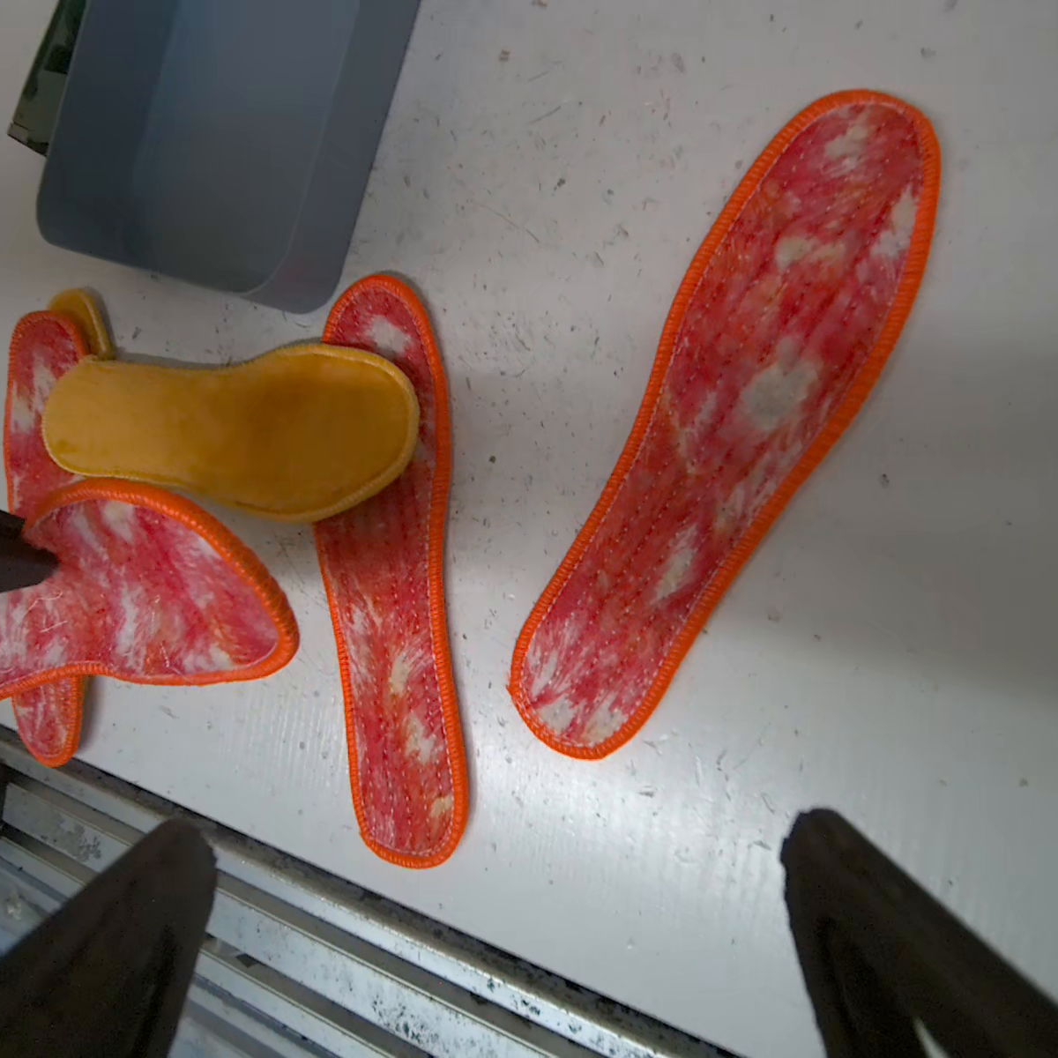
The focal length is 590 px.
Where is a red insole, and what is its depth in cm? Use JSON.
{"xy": [793, 302], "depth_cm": 20.7}
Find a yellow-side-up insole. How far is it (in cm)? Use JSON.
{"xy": [287, 435], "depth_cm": 27.8}
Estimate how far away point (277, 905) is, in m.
0.278
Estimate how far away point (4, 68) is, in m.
0.406
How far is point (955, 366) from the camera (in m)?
0.195
